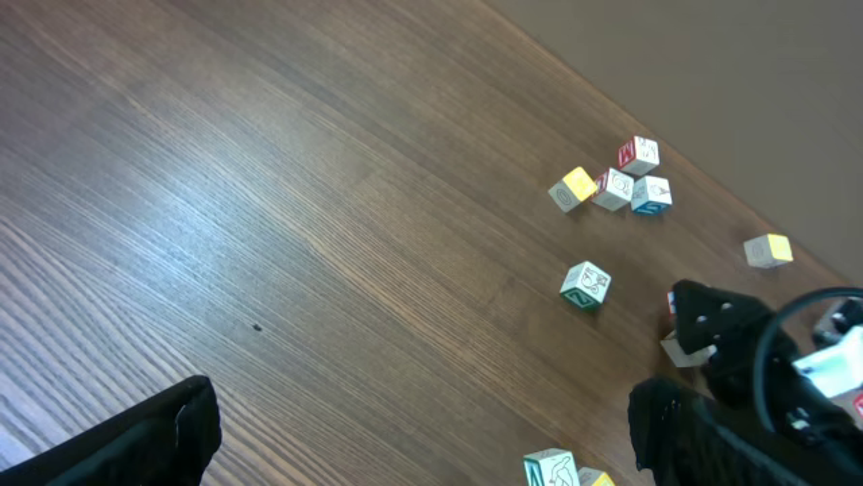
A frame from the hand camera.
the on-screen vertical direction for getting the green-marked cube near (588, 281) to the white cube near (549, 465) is down
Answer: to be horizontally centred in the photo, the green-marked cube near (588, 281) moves left.
